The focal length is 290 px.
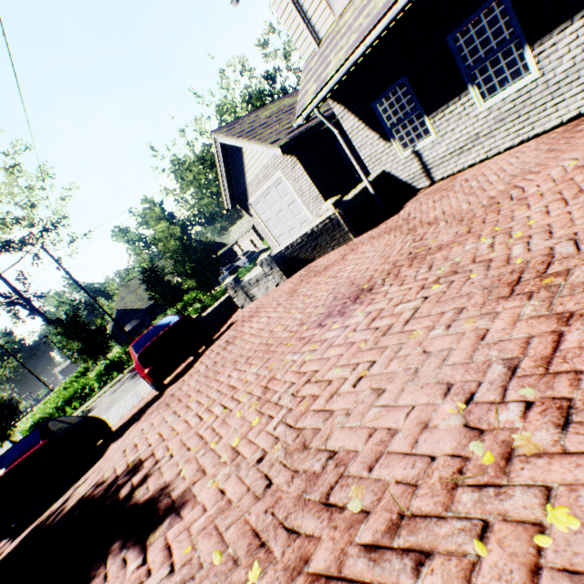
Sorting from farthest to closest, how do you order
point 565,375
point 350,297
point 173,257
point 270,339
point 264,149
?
1. point 173,257
2. point 264,149
3. point 270,339
4. point 350,297
5. point 565,375

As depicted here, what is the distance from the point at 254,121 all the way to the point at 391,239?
9078 millimetres

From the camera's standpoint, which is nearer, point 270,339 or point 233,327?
point 270,339

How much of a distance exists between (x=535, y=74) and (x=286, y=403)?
282 inches

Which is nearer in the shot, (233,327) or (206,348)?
(233,327)

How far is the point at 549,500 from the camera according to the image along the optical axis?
4.30 feet

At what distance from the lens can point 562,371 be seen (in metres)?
1.75

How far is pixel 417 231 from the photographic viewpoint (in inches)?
210

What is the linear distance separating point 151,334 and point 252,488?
21.3ft

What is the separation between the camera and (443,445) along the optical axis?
179cm

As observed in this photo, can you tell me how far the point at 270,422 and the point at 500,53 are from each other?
25.8 feet

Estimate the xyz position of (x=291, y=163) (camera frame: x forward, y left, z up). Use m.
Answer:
(10.65, 0.02, 4.68)

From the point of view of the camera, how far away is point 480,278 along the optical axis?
299 cm

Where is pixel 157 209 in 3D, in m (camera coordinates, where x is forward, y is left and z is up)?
(70.44, 32.47, 19.92)

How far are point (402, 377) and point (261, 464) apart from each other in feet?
4.76

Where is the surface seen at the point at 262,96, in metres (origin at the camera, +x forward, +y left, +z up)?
(39.84, 4.05, 26.71)

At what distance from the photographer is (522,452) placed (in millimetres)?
1527

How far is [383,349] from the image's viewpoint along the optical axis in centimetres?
292

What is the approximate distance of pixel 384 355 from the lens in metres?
2.83

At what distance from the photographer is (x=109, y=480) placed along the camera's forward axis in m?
4.41

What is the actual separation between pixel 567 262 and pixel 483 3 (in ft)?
18.7

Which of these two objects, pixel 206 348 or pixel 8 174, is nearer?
pixel 206 348

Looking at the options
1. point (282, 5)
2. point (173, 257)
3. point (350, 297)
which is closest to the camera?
point (350, 297)
